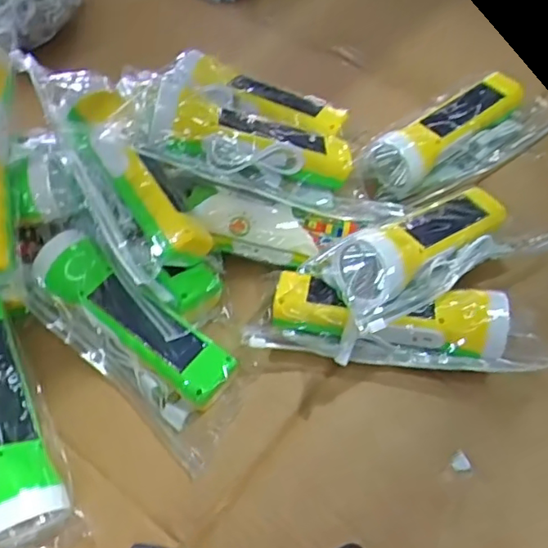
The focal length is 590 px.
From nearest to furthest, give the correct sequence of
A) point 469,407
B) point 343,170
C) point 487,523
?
point 487,523
point 469,407
point 343,170

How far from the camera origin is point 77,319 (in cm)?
43.3

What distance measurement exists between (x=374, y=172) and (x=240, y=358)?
0.652 feet

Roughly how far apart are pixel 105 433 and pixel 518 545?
0.942 feet

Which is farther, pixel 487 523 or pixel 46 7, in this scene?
pixel 46 7

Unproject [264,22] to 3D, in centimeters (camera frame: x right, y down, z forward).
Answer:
(-1.1, -29.4, 68.4)

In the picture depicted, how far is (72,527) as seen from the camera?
37.4cm

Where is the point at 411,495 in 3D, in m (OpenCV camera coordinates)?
(0.095, 0.153, 0.406)

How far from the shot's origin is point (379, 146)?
1.628ft

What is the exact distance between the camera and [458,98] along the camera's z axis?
52.6 centimetres

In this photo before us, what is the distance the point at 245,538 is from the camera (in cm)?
38.0

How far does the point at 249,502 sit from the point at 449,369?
0.176 m

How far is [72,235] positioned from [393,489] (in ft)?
0.973

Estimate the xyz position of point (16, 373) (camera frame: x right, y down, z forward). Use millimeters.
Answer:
(-173, 67, 394)

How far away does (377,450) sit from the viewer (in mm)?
420

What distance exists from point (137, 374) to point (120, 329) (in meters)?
0.036

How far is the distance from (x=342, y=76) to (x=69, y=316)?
386mm

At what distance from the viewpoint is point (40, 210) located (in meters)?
0.438

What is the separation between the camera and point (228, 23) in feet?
2.218

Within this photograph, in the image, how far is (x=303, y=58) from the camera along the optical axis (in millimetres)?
659

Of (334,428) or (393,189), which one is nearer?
(334,428)

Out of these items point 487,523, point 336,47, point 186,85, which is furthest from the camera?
point 336,47

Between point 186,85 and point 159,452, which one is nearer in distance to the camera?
point 159,452
